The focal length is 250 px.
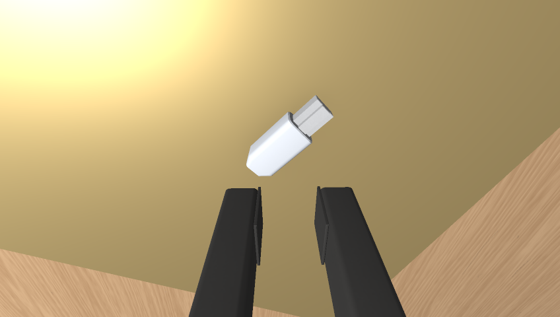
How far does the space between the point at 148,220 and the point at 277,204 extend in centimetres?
8.5

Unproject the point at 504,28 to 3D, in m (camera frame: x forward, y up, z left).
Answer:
(0.106, 0.055, -0.096)

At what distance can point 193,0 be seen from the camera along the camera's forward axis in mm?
100

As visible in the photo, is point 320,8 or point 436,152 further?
point 436,152

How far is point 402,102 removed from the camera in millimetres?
122

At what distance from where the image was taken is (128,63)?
0.369 ft

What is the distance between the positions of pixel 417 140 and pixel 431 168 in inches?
0.86

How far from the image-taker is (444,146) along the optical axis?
135 mm

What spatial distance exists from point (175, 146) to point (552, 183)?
0.223 metres

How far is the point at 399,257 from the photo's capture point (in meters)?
0.184

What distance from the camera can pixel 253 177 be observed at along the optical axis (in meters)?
0.146

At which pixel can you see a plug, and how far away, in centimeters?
[287,138], 11.6 centimeters

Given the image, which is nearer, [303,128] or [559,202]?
[303,128]

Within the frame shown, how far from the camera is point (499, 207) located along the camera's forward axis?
0.523 feet

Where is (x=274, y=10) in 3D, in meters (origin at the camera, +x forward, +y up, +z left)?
(0.102, 0.061, 0.002)

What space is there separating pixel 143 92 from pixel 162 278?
151 millimetres

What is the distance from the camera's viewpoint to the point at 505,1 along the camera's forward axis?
10.1 centimetres

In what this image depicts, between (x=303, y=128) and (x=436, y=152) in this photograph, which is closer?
(x=303, y=128)
